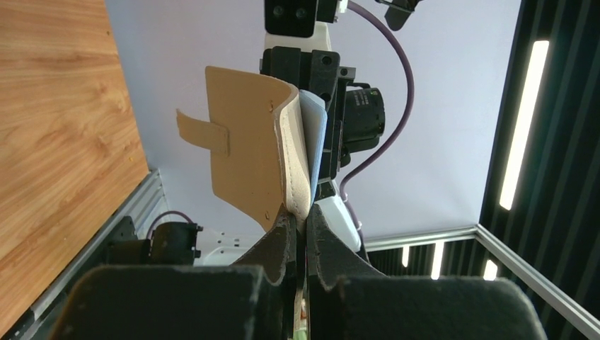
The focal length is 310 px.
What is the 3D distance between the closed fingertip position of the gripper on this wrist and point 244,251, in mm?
392

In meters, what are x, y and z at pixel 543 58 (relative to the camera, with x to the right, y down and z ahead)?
(1.524, -0.736, 1.940)

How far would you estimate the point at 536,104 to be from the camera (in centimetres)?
200.7

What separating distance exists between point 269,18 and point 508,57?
0.77 meters

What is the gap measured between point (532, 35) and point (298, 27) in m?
2.44

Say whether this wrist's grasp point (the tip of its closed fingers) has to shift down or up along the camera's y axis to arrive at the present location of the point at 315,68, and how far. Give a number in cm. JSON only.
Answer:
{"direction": "up", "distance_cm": 9.7}

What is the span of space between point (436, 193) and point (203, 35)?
744 millimetres

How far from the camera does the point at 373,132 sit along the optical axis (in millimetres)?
340

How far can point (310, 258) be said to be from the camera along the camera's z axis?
3.31 inches

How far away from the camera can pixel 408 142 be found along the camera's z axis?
81.9 cm

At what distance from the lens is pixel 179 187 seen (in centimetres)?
79.3

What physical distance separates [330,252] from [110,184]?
57.6cm

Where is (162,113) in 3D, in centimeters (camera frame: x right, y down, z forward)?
(-33.6, -13.9, 71.3)

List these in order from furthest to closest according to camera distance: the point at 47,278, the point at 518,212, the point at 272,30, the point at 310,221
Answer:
the point at 518,212 > the point at 47,278 > the point at 272,30 > the point at 310,221

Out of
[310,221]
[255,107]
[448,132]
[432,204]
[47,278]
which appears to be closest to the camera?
[310,221]

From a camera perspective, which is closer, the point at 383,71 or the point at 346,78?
the point at 346,78

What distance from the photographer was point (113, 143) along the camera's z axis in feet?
1.85

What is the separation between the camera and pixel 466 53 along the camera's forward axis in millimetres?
745

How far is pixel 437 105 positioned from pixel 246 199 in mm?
743

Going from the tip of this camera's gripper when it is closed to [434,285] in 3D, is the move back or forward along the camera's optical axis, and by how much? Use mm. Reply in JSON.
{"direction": "back", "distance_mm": 116}

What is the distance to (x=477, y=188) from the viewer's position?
90.7 cm

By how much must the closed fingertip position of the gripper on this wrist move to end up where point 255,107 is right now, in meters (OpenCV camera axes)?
(-0.024, -0.051, 0.009)

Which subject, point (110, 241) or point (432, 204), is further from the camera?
point (432, 204)

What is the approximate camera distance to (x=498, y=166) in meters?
2.32

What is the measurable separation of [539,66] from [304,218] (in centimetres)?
248.7

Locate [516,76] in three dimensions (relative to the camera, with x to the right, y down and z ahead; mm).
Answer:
(1465, -670, 2106)

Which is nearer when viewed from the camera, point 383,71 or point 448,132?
point 383,71
